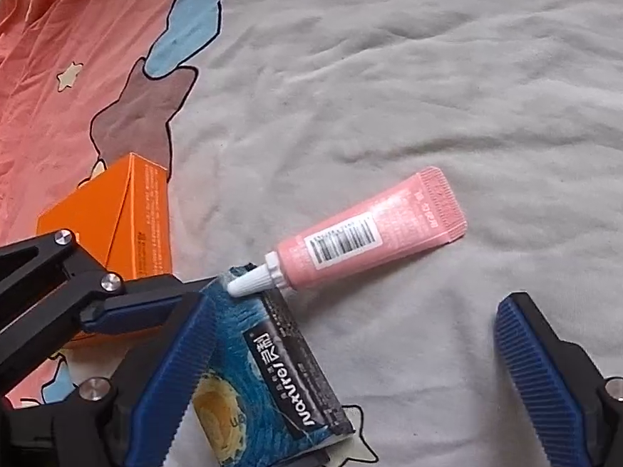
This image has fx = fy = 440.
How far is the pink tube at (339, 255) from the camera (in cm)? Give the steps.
Actual size: about 6.2 cm
Edge pixels: (277, 287), (453, 197)
Apparent size = sqrt((453 - 277)^2 + (287 - 197)^2) = 198 px
Distance from the camera = focal length * actual size / apparent size = 440 * 6.2 / 198 = 13.8 cm
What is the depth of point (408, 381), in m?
0.125
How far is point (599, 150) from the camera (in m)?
0.119
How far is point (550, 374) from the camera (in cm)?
7.9
